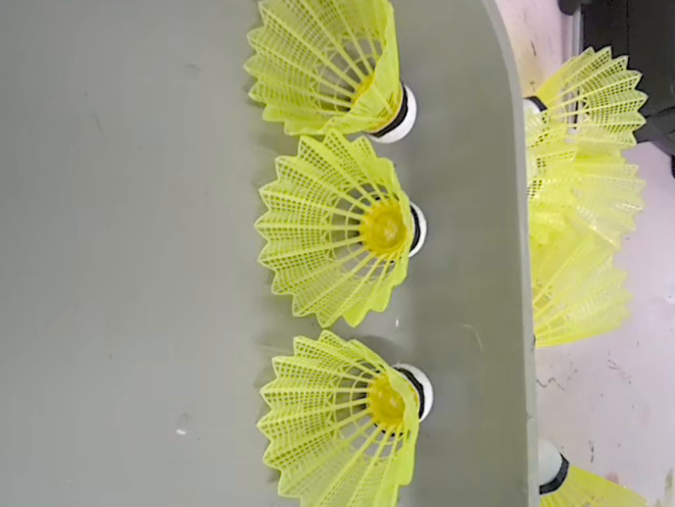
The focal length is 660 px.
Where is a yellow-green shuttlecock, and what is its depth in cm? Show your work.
Position in the image: (323, 66)
Edge pixels: (248, 72), (395, 36)
Size in the image = sqrt((395 - 248)^2 + (72 - 36)^2) = 151 px
True size: about 5.8 cm
Depth = focal length * true size / size in the image = 660 * 5.8 / 151 = 25.4 cm
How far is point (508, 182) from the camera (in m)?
0.272
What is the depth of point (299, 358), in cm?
25.0
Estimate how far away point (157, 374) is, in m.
0.223
